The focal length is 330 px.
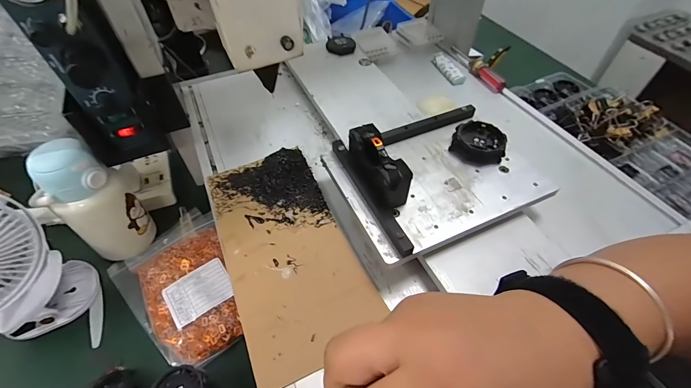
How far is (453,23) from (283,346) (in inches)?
21.25

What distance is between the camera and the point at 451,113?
1.271 feet

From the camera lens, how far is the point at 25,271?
40.2cm

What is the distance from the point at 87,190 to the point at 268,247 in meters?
0.242

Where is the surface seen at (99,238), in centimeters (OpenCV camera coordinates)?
(-32.7, 5.9, 43.9)

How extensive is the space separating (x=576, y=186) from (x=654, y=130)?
25.9 centimetres

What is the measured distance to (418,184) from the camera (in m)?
0.332

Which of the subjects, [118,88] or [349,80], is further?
[349,80]

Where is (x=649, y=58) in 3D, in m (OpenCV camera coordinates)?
(0.772, -0.345, 0.838)

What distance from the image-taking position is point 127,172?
51.7 cm

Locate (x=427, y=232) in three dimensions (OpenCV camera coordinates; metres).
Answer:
(0.074, 0.034, 0.296)

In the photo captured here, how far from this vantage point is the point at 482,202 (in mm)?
317

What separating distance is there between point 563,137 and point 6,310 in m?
0.727

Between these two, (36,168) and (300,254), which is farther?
(36,168)

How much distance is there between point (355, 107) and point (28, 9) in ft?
1.080

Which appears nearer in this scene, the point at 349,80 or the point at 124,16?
the point at 124,16

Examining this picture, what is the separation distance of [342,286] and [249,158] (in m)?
0.204

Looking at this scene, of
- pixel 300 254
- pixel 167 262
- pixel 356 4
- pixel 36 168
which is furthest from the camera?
pixel 356 4

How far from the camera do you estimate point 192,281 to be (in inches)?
16.90

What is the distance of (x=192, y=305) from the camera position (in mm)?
413

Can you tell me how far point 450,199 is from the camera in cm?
32.0

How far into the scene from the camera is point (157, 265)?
448 mm

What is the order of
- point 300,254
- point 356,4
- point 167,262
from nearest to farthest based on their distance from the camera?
point 300,254, point 167,262, point 356,4
